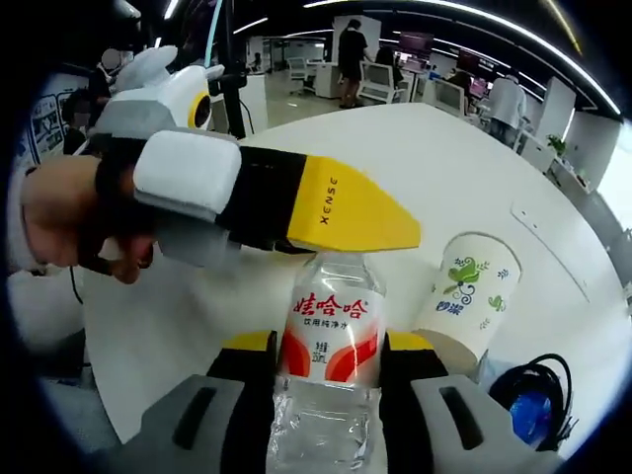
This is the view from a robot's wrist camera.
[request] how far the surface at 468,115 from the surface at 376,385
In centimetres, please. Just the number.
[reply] 275.4
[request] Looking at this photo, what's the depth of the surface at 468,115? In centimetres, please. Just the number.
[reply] 167.1
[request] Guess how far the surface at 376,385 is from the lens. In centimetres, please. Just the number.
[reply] 7.5
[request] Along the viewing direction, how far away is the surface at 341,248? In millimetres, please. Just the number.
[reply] 84
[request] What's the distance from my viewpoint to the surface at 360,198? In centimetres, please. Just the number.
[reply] 8.3
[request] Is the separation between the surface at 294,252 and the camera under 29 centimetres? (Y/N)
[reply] Y
